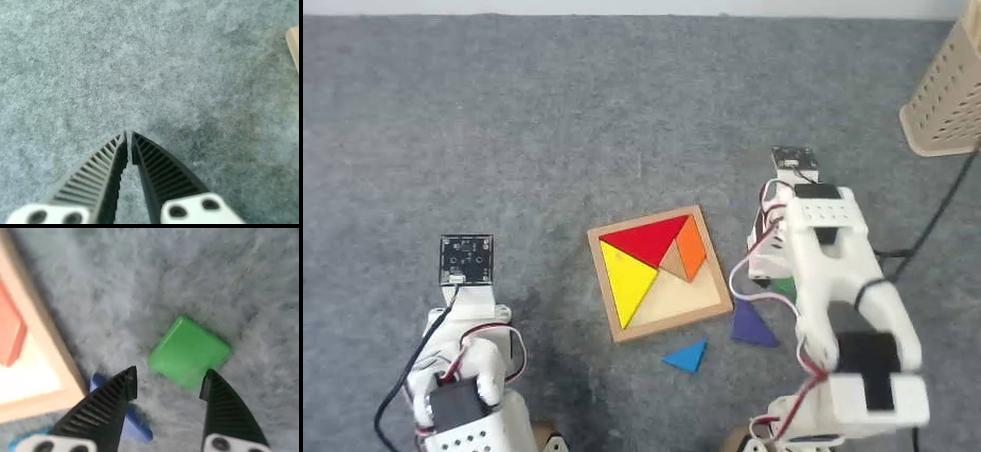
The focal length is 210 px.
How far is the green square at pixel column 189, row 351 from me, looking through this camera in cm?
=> 12.2 centimeters
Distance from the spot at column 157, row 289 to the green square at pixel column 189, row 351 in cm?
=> 3.9 centimeters
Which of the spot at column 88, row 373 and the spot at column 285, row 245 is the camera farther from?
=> the spot at column 88, row 373
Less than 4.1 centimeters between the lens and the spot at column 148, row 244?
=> no
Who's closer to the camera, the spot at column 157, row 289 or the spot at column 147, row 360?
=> the spot at column 157, row 289
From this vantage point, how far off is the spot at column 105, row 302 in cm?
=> 11.7 centimeters
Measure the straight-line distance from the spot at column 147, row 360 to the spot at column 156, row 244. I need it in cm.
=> 6.7 centimeters
